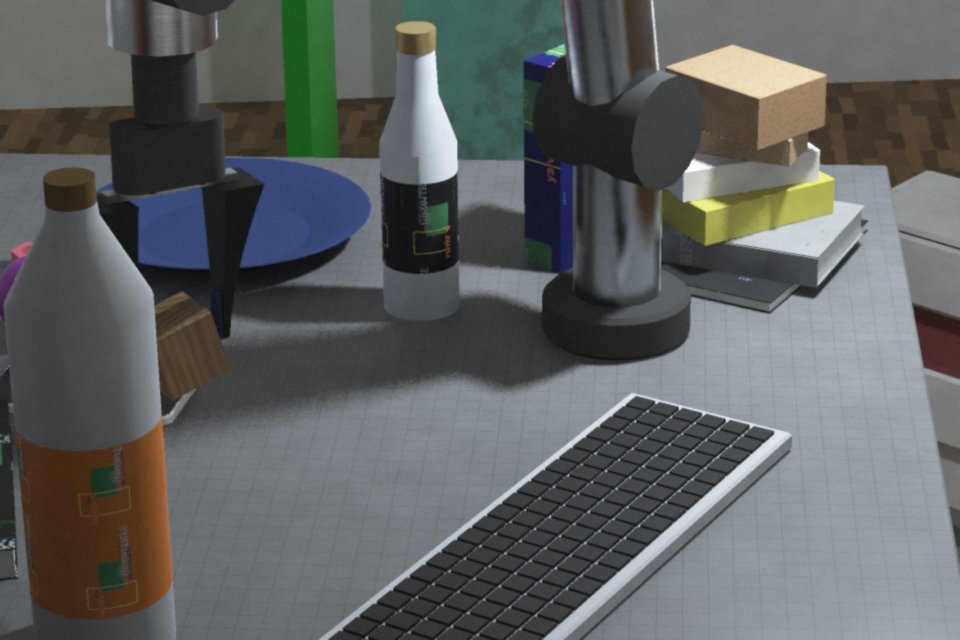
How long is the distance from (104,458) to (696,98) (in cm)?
62.1

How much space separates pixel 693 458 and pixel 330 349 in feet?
1.124

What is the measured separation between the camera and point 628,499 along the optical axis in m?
1.839

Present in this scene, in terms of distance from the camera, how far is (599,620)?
1.724 m

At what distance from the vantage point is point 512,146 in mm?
4756

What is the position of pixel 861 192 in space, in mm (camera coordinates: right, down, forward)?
(332, -111, 2378)

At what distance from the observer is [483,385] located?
2039mm

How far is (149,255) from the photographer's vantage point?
2255 mm

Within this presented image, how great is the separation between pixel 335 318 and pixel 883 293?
43.7 cm

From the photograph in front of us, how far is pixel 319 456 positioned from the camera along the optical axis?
6.358 ft

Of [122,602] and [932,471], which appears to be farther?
[932,471]

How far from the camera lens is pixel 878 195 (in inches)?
93.37

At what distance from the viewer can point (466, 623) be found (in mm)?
1694

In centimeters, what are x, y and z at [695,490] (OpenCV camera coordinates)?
(14.6, 11.5, 184.9)

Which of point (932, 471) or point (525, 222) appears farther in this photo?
point (525, 222)

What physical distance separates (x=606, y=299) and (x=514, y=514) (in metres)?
0.302

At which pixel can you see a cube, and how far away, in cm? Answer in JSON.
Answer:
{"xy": [187, 346], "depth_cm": 173.2}

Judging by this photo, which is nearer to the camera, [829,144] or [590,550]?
[590,550]
